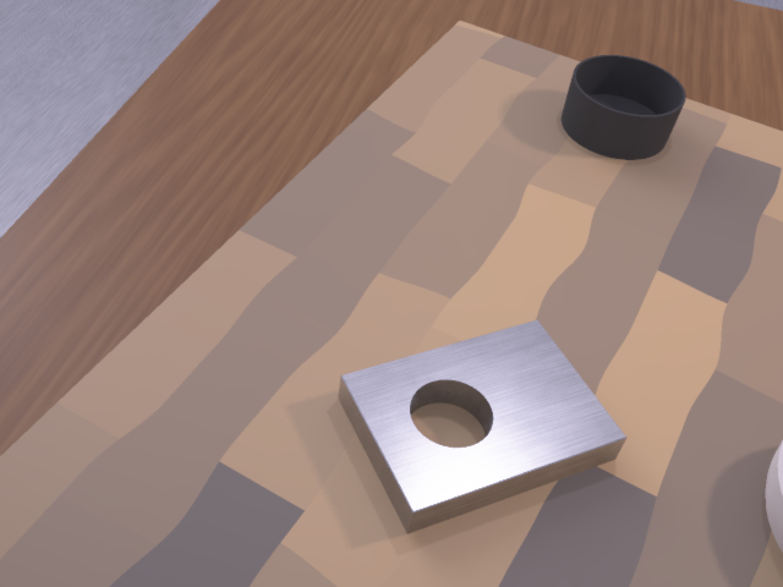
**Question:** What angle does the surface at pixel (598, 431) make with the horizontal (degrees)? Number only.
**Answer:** 0

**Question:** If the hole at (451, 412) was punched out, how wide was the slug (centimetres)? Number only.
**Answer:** 3.8

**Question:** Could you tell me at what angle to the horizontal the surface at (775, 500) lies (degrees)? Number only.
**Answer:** 84

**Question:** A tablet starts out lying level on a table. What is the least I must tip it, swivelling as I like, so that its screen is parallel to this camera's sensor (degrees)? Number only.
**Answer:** 45

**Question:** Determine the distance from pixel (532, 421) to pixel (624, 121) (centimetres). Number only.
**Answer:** 24.8

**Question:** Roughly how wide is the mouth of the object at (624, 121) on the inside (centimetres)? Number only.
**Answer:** 7.1

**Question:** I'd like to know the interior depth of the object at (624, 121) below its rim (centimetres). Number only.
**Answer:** 3.0

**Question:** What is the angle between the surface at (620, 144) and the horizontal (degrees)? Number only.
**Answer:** 88

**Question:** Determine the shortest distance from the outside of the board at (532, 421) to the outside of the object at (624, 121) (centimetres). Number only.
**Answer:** 18.4

